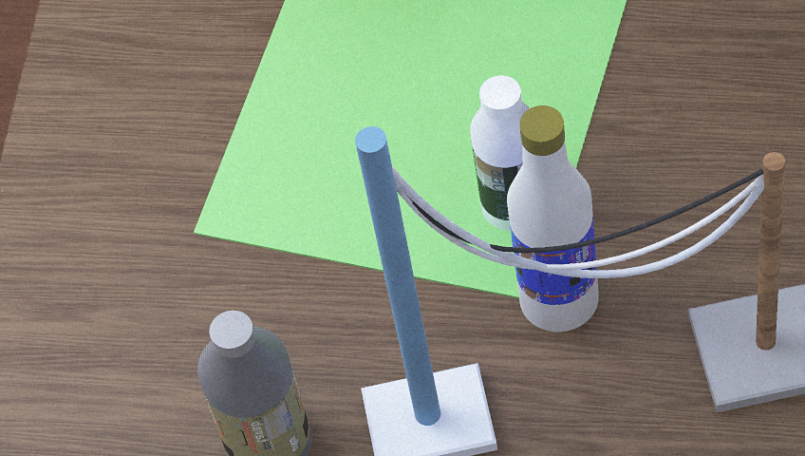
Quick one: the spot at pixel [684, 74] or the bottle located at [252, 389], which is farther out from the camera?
spot at pixel [684, 74]

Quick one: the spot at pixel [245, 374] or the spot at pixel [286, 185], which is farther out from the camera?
spot at pixel [286, 185]

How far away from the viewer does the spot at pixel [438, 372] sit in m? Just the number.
1.75

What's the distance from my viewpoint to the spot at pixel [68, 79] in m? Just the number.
1.95

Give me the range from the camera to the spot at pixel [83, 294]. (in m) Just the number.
1.84

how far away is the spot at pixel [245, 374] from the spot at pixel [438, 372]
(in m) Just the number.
0.18

